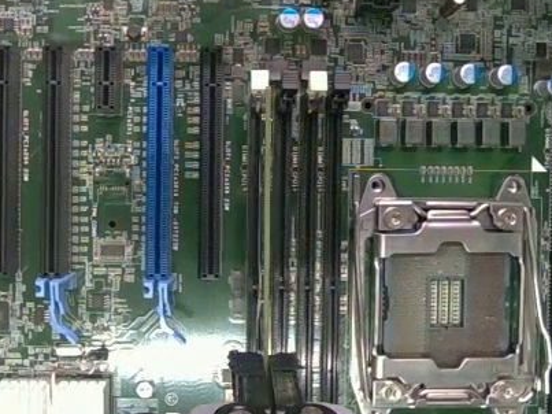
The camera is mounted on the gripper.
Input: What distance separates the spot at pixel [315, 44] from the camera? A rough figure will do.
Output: Seen from the camera, the spot at pixel [315, 44] lies at a depth of 9 inches.
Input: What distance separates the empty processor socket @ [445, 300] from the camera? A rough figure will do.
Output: Seen from the camera, the empty processor socket @ [445, 300] lies at a depth of 9 inches.
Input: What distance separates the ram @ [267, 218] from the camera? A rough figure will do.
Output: Seen from the camera, the ram @ [267, 218] lies at a depth of 9 inches.
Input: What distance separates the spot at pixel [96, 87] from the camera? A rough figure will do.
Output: Seen from the camera, the spot at pixel [96, 87] lies at a depth of 8 inches.
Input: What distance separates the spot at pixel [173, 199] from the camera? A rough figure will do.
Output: Seen from the camera, the spot at pixel [173, 199] lies at a depth of 8 inches.
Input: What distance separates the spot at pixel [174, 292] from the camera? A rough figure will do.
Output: Seen from the camera, the spot at pixel [174, 292] lies at a depth of 9 inches.
